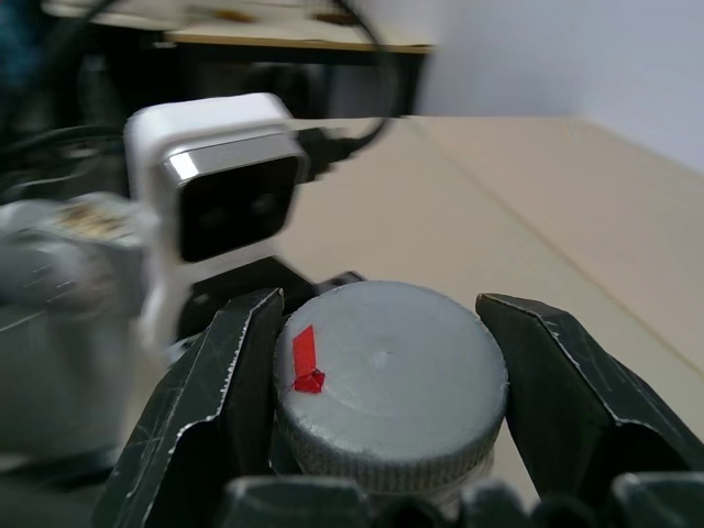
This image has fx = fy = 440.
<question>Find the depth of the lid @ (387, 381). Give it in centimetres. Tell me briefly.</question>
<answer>Around 7.8 cm.</answer>
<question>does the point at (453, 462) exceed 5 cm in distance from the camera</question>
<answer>yes</answer>
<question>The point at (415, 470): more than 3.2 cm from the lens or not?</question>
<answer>yes</answer>
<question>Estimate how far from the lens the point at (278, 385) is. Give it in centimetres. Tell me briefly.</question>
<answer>8.0 cm from the camera.</answer>
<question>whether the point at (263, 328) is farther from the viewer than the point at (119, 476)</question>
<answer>yes</answer>
